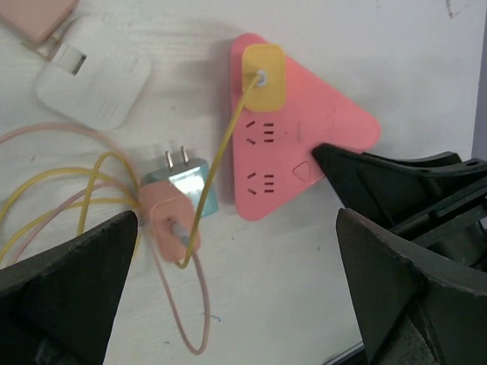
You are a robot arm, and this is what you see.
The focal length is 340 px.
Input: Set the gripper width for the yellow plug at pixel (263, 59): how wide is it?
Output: Around 2.7 centimeters.
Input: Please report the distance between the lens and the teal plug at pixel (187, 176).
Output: Around 25.7 centimeters.
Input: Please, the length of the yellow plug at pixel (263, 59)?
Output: Around 4.2 centimeters.
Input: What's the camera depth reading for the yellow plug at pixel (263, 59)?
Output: Around 21.3 centimeters.
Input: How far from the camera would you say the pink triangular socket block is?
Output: Around 27.3 centimeters.
